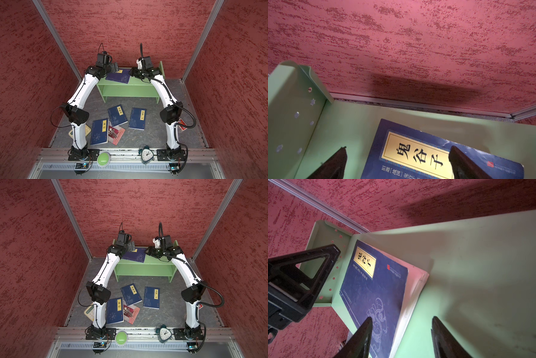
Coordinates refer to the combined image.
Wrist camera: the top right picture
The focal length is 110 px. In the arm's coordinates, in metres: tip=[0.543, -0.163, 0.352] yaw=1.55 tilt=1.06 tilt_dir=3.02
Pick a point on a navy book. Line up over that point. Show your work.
Navy book: at (420, 155)
Going straight down, the gripper lands at: (391, 157)
Offset right in the picture ≈ 0.036 m
Offset up in the picture ≈ 0.002 m
Picture right, in the arm's axes = (cos(yaw), sin(yaw)) = (cos(1.55), sin(1.55)) = (0.021, 1.000)
Picture up, in the arm's axes = (-sin(yaw), cos(yaw)) = (-1.000, 0.021)
Move = offset right * picture right + offset up * picture up = 0.036 * (0.021, 1.000) + 0.002 * (-1.000, 0.021) = (-0.001, 0.036) m
Goal = tip + move = (0.543, -0.163) + (-0.001, 0.036) = (0.542, -0.127) m
Distance to move = sqrt((-0.001)^2 + 0.036^2) = 0.036 m
Lined up already (within 0.02 m)? 0.036 >= 0.02, so no
